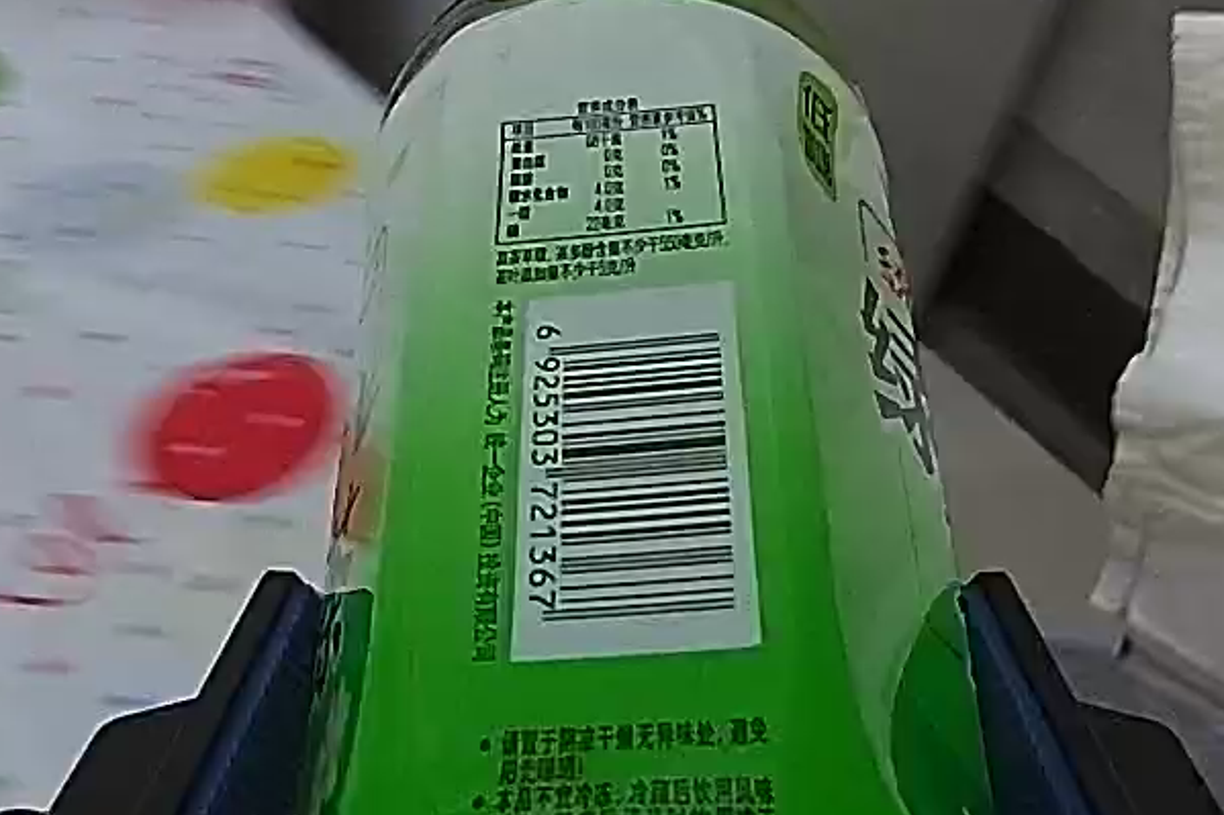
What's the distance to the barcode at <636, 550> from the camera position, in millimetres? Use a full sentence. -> The barcode at <636, 550> is at a depth of 93 millimetres.
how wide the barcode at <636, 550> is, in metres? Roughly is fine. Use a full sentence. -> Measured across, the barcode at <636, 550> comes to 0.02 metres.
